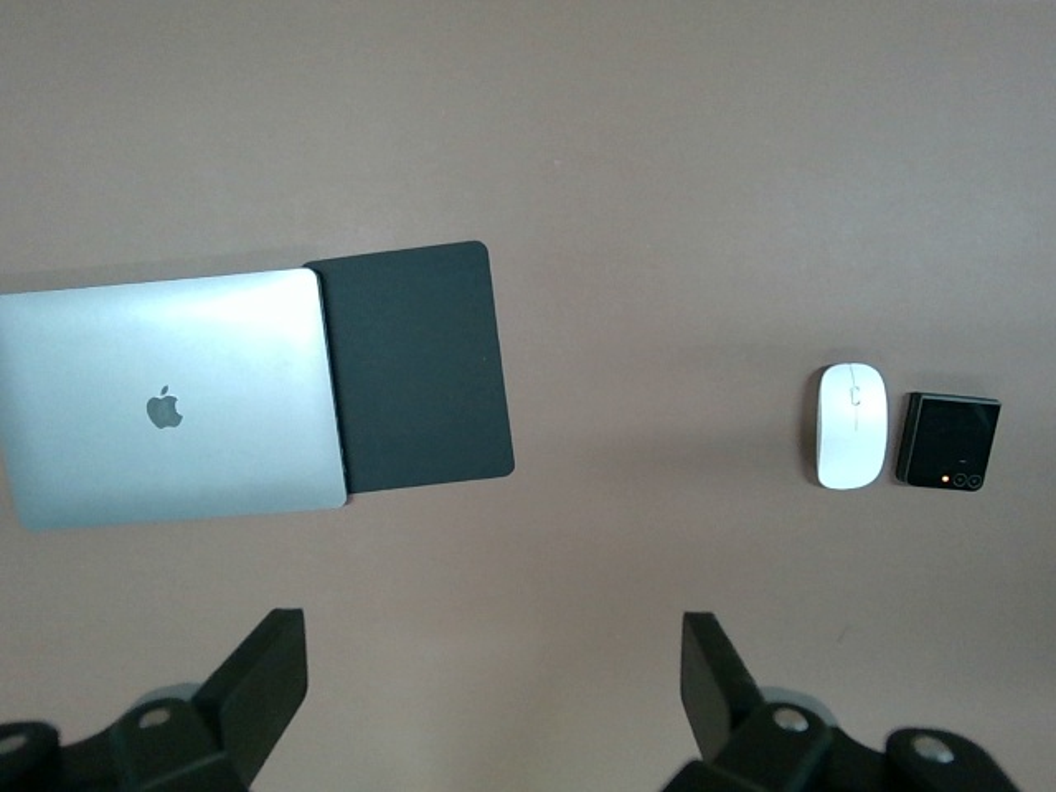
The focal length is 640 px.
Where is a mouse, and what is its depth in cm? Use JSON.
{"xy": [852, 395], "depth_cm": 54.5}
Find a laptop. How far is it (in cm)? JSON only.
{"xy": [170, 400], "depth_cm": 56.2}
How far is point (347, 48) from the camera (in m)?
0.52
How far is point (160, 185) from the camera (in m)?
0.54
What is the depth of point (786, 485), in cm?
58.2
